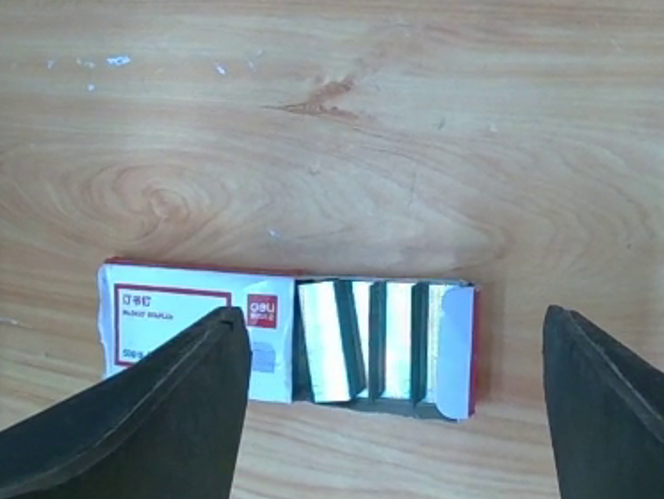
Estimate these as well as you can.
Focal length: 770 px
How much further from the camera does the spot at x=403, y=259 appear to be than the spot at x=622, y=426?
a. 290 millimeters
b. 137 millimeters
b
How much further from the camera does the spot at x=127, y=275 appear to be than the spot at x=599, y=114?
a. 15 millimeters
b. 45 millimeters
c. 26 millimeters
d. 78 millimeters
b
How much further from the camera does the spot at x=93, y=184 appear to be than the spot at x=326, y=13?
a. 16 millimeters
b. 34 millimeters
b
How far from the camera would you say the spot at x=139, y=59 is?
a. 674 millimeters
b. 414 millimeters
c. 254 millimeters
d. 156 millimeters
c
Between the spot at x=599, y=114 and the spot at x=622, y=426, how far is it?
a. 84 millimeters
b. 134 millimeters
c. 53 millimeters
b
